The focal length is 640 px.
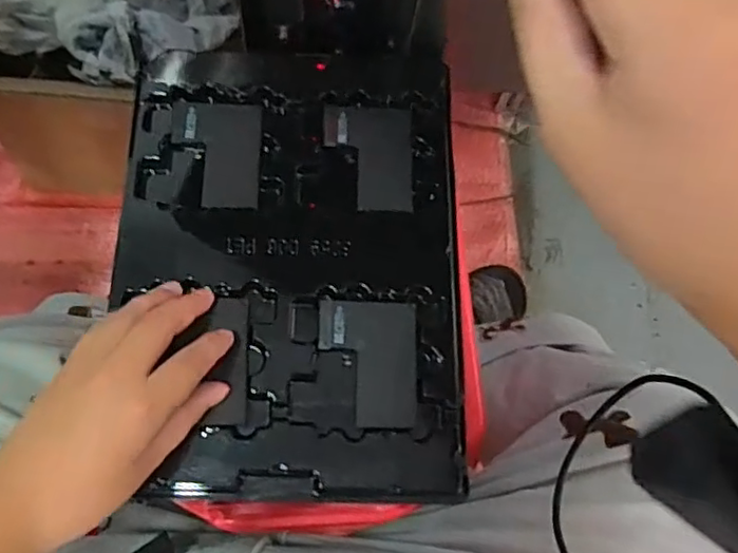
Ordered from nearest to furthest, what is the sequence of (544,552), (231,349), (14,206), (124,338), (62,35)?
(124,338) → (231,349) → (544,552) → (62,35) → (14,206)

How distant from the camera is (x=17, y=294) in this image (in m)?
0.990

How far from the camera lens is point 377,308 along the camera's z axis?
398 millimetres

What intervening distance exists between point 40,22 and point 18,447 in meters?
0.740

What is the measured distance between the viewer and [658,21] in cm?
13.2

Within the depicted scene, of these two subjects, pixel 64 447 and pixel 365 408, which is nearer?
pixel 64 447

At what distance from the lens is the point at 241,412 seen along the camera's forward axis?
0.372 meters

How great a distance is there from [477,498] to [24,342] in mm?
381

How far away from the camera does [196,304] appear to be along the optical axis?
36.3 cm

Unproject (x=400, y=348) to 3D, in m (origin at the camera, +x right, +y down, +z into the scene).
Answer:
(0.019, 0.044, 0.391)

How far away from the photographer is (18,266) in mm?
999

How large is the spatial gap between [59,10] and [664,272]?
2.952ft

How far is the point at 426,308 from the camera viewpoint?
0.399m

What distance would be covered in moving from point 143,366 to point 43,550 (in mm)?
92

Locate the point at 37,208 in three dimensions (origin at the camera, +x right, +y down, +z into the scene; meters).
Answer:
(-0.547, -0.113, 1.016)

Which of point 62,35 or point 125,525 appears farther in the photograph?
point 62,35

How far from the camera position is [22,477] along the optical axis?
0.280 metres

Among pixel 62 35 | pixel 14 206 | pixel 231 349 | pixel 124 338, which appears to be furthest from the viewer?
pixel 14 206

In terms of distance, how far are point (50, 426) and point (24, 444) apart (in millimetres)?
14

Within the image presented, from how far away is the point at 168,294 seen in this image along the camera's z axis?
357 millimetres

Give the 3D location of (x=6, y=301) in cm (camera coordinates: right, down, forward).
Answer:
(-58.2, 4.0, 98.6)

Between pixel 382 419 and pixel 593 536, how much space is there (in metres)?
0.176

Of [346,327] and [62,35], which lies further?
[62,35]
